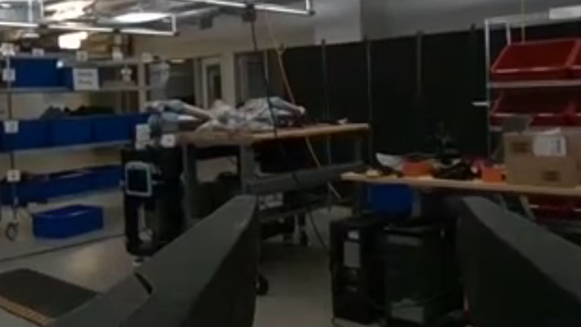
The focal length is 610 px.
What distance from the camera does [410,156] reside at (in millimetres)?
3441

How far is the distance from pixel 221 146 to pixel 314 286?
3.641 feet

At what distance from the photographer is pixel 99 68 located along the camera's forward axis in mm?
5646

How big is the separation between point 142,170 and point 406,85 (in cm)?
225.2

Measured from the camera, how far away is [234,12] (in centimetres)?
588.7

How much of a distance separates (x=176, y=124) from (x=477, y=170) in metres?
2.079

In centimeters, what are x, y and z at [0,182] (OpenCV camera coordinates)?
(-237.3, 14.8, 504.4)

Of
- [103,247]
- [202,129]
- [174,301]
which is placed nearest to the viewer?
[174,301]

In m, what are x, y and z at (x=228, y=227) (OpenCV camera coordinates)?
(-0.009, 0.009, 0.091)

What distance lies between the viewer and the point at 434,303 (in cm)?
295.9

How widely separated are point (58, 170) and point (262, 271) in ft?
7.276

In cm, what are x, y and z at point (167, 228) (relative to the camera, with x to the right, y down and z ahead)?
(-85.1, 44.8, 426.8)

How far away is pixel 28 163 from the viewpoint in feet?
16.876

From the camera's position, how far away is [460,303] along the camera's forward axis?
9.751ft

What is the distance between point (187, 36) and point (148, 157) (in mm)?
2087

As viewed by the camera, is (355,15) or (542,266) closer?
(542,266)

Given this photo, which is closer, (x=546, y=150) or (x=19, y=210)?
(x=546, y=150)

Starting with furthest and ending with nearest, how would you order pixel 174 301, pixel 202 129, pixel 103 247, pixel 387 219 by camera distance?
pixel 103 247, pixel 202 129, pixel 387 219, pixel 174 301

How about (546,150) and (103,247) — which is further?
(103,247)

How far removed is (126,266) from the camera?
14.470ft

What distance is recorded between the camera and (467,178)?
9.718ft

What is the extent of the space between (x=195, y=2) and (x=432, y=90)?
2.510m

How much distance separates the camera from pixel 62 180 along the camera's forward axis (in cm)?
534.9
